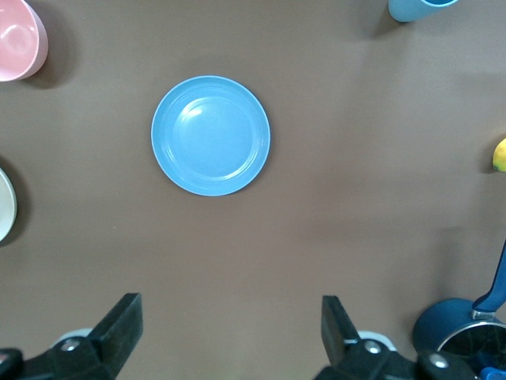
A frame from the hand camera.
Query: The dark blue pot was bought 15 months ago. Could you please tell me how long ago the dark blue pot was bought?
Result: 15 months ago
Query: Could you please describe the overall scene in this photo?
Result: The photo looks down on a plain greyish-brown surface with a few pieces of tableware spread across it. A blue plate lies in the open, while a pink bowl or cup, a white round item, a light blue cup-like item, a yellow object and a dark blue pot with a handle are cut off by the edges. Two dark gripper fingers reach in from the bottom.
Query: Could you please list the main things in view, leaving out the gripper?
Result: Plate, pink bowl or cup, white round item, light blue cup-like item, yellow object, blue pot
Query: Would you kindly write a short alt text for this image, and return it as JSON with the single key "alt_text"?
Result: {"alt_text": "Overhead view from a gripper camera of colourful tableware scattered on a greyish-brown surface"}
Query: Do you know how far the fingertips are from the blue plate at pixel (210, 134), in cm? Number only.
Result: 39.8
